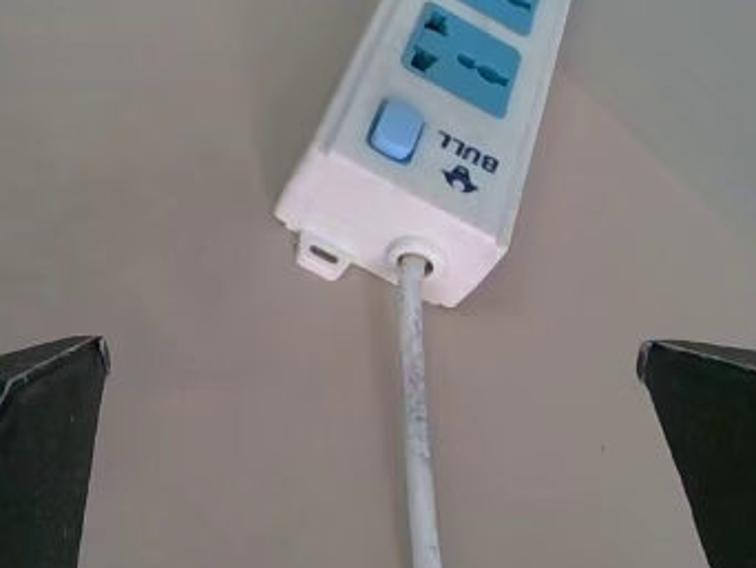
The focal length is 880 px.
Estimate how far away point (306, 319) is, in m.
0.243
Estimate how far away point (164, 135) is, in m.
0.257
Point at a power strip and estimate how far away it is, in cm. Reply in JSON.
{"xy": [414, 169], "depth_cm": 22.8}
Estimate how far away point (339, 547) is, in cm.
21.1
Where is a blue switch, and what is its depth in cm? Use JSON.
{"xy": [399, 124], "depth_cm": 23.0}
